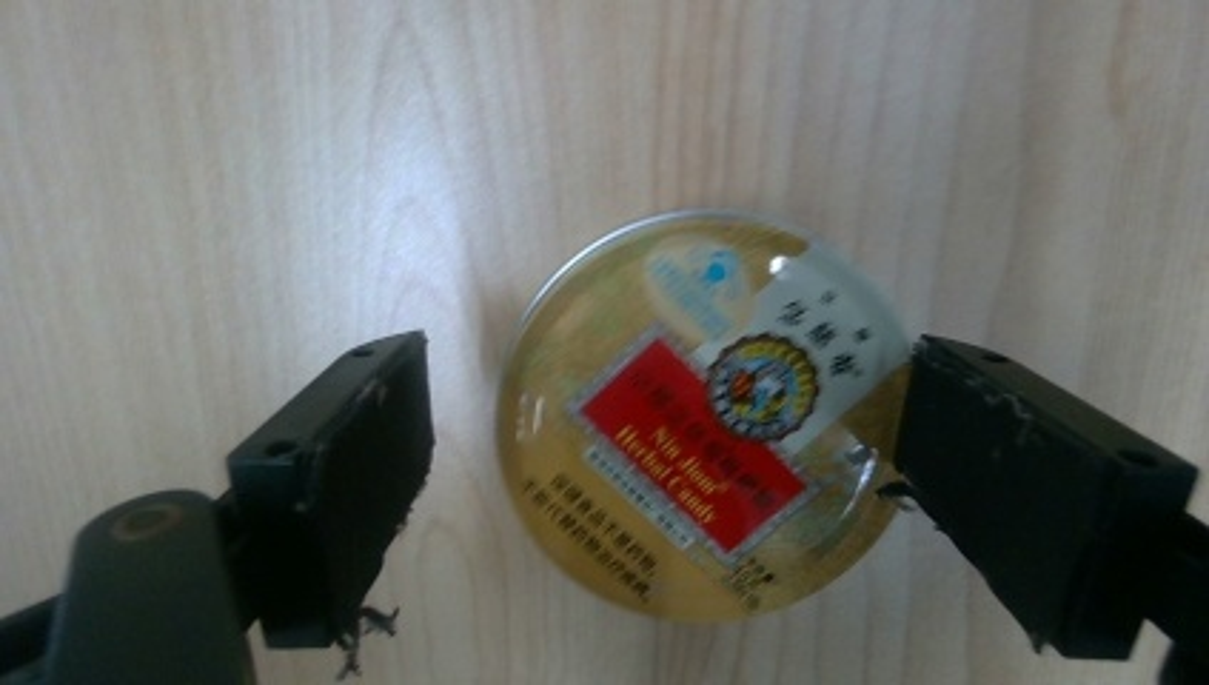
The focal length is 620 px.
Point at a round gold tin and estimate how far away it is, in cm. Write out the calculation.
Position in the image: (705, 415)
Endpoints: (678, 619), (721, 213)
Span in pixels = √((721 − 678)² + (619 − 213)²) = 408 px
Physical span ≈ 7.1 cm
Depth = focal length × physical span ÷ span in pixels = 620 × 7.1 ÷ 408 = 10.8 cm
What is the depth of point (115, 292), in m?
0.12
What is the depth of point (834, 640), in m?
0.14
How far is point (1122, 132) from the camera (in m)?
0.11
